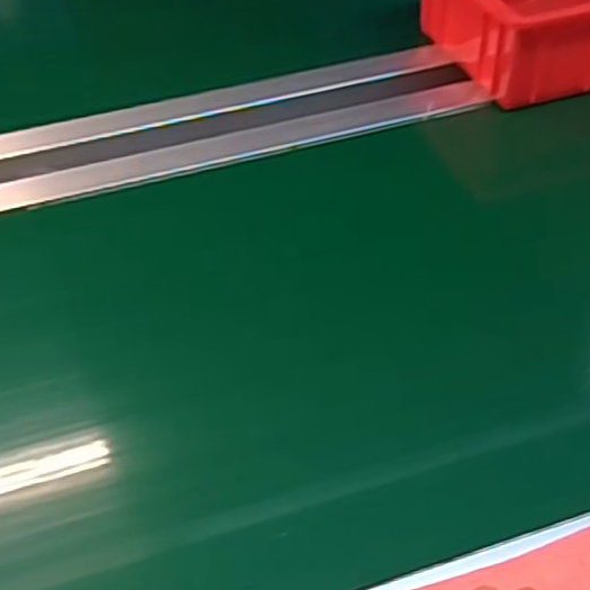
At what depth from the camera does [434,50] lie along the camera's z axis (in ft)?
2.64

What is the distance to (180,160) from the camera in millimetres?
667

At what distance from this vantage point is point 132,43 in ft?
5.76

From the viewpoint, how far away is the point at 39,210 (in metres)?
0.64

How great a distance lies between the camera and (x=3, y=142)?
0.70 metres

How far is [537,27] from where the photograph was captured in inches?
26.09

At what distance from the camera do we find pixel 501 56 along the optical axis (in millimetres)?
700
